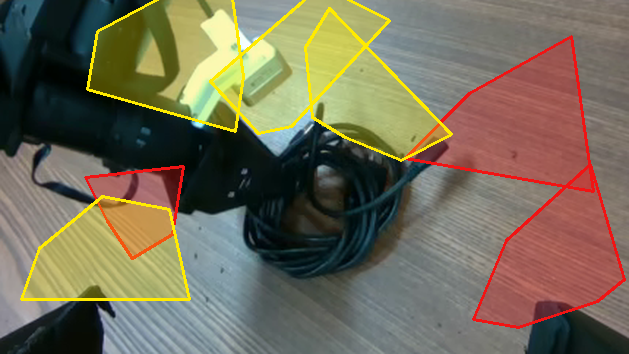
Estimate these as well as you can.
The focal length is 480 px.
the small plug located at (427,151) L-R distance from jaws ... right 7.6 cm
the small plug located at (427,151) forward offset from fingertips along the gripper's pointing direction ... 24.7 cm
